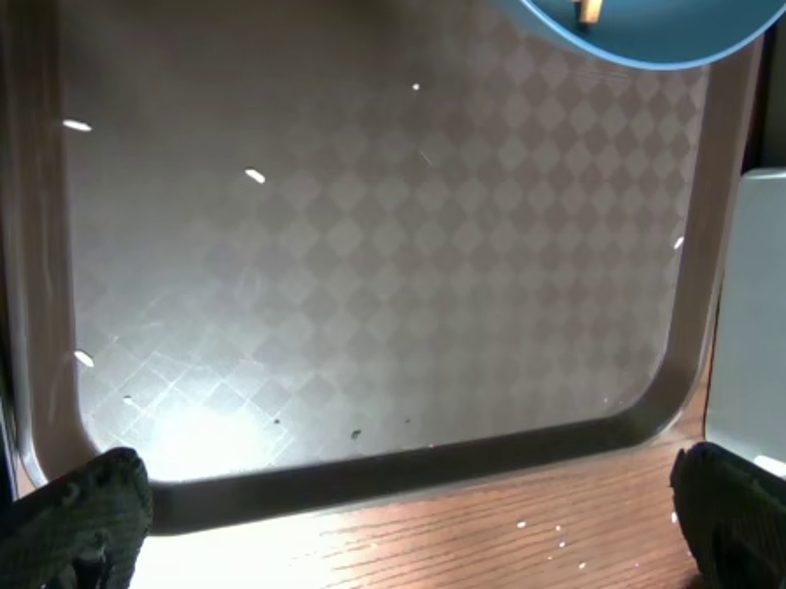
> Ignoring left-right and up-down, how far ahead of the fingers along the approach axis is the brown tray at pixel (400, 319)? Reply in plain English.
The brown tray at pixel (400, 319) is 13.0 cm ahead.
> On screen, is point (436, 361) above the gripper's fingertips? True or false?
True.
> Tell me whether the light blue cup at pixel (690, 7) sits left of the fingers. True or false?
false
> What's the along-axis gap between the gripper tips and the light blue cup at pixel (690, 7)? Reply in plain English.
18.5 cm from the fingertips.
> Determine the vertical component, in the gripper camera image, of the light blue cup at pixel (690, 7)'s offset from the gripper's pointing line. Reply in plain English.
Move 6.8 cm up.
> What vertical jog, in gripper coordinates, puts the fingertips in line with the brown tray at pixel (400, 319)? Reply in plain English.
The up/down move of the end effector in its own frame that lines it up with the brown tray at pixel (400, 319) is 4.7 cm down.
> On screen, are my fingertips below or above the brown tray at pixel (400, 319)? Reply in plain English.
The fingertips appear below the brown tray at pixel (400, 319) in the image.
